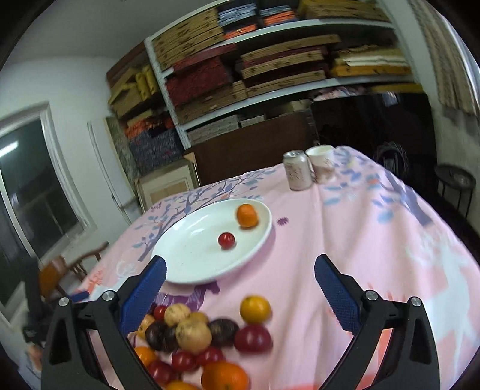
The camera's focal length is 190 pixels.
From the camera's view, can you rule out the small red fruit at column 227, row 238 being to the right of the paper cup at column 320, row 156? Yes
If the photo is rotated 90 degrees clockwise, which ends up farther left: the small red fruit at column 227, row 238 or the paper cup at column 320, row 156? The small red fruit
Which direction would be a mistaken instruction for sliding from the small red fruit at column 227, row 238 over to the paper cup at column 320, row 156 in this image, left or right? Left
